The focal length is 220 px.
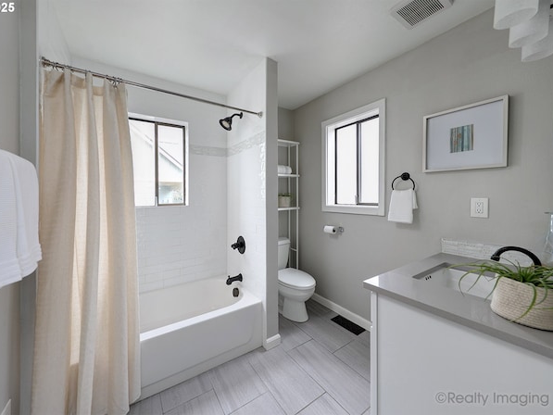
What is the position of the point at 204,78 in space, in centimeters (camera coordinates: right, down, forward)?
(-72, -127, 211)

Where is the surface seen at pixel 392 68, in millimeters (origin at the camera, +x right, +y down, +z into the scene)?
(980, -1187, 1902)

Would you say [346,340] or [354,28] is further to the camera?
[346,340]

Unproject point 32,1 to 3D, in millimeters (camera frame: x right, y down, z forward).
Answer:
(-1141, -962, 975)

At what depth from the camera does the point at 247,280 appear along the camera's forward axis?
6.91 feet

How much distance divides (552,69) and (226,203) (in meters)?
2.51

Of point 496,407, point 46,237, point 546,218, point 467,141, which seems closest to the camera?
point 496,407

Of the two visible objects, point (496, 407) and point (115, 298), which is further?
point (115, 298)

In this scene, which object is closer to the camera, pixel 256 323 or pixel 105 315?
pixel 105 315

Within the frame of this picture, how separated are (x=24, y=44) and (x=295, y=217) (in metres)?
2.59

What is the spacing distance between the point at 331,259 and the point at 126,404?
2.03 metres

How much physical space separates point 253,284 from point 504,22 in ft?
6.82

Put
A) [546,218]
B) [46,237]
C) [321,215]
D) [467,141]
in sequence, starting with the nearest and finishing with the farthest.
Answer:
[46,237] < [546,218] < [467,141] < [321,215]

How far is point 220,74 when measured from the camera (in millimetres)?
2062

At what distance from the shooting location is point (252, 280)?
6.70ft

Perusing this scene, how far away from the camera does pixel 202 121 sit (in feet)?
7.52

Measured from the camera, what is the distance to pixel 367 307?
215 centimetres

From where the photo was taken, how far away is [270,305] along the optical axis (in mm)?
1913

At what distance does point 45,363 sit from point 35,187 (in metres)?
0.89

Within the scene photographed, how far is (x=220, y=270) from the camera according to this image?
2479 millimetres

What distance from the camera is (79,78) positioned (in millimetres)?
1220

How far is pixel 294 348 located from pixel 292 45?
2485 millimetres

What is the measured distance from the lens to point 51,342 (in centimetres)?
103
